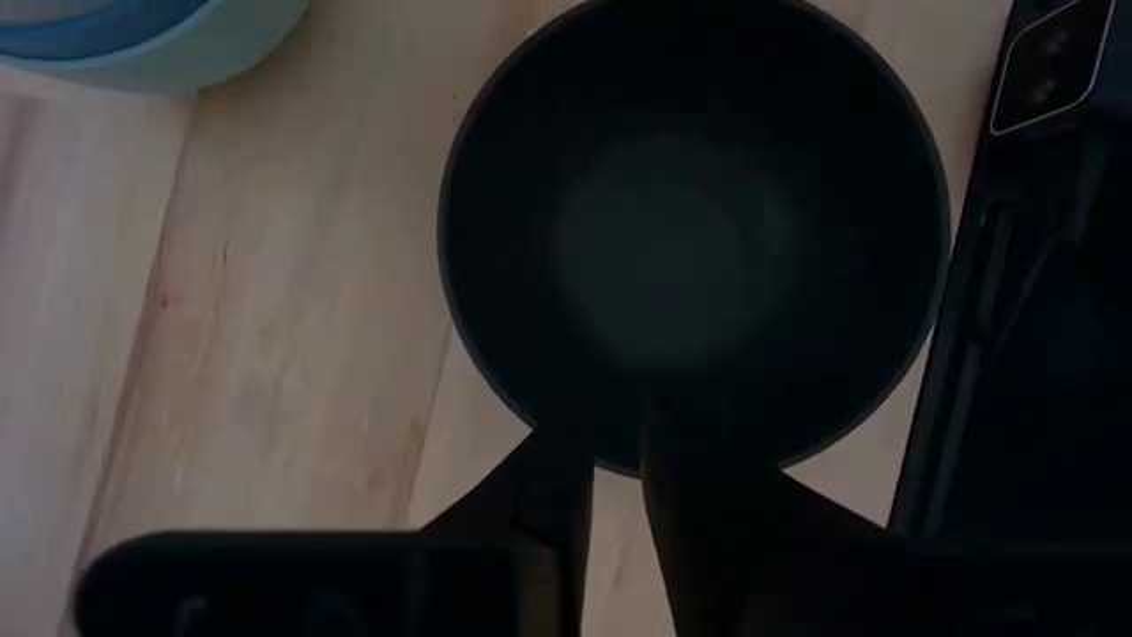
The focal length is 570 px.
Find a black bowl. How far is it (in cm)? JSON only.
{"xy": [694, 197], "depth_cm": 23.5}
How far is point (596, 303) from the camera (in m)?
0.234
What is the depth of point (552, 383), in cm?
19.9
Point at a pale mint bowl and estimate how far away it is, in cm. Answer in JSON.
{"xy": [230, 34], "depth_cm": 19.3}
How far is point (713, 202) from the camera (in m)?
0.234
